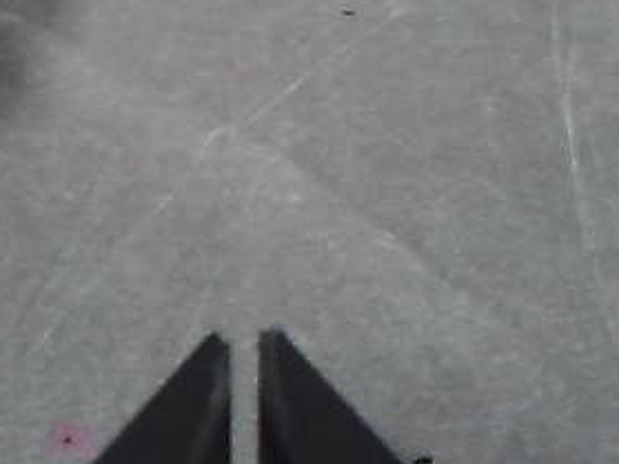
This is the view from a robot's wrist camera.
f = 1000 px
The spot at (x=518, y=163) is how far from the camera? Roughly is fine. -> about 14 in
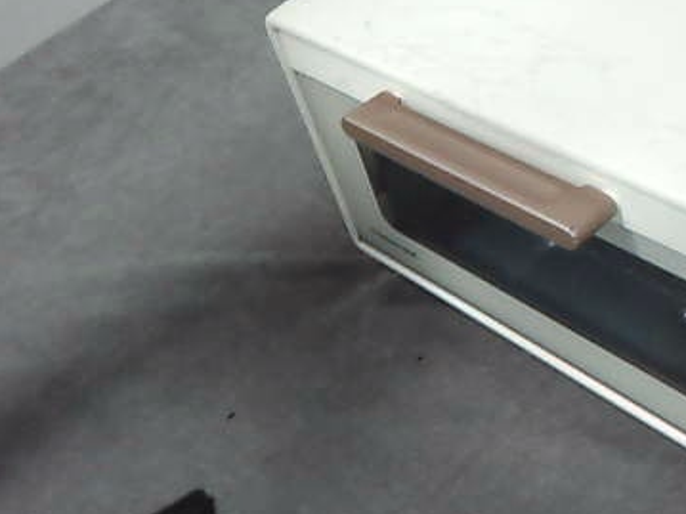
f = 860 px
The spot at (x=604, y=390) is how far from the camera? Roughly is fine. -> about 18 in
